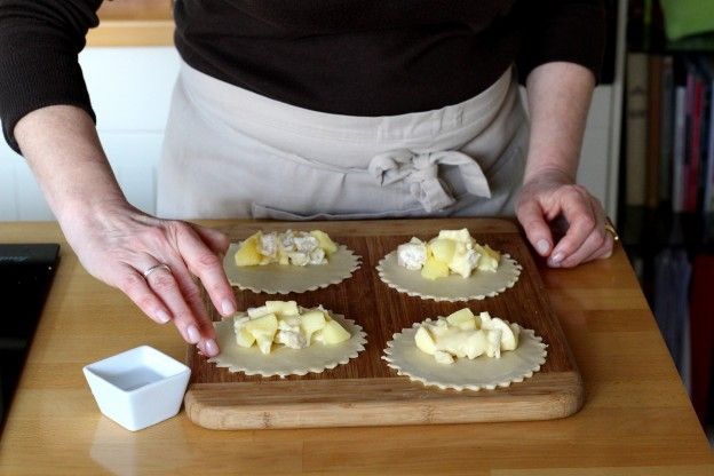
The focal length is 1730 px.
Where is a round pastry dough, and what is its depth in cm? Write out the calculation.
Location: (466, 366)
Edge pixels: (382, 357), (541, 364)
Size in pixels = √((541 − 382)² + (364 − 357)²) = 159 px
Real size ≈ 12.3 cm
Depth = focal length × real size / size in pixels = 1730 × 12.3 / 159 = 133.8 cm
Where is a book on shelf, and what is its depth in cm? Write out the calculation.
Location: (636, 128)
Edge pixels: (635, 205), (637, 53)
Size in pixels = √((637 − 635)² + (205 − 53)²) = 152 px
Real size ≈ 20.9 cm
Depth = focal length × real size / size in pixels = 1730 × 20.9 / 152 = 237.9 cm
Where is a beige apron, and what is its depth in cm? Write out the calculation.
Location: (335, 156)
Edge pixels: (164, 156), (524, 156)
Size in pixels = 524 − 164 = 360 px
Real size ≈ 34.6 cm
Depth = focal length × real size / size in pixels = 1730 × 34.6 / 360 = 166.3 cm
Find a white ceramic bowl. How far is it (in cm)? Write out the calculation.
Location: (137, 387)
Edge pixels: (89, 386), (185, 387)
Size in pixels = √((185 − 89)² + (387 − 386)²) = 96 px
Real size ≈ 7.2 cm
Depth = focal length × real size / size in pixels = 1730 × 7.2 / 96 = 129.8 cm
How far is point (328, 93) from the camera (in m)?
1.579
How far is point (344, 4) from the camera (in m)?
1.514
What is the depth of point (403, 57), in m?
1.560
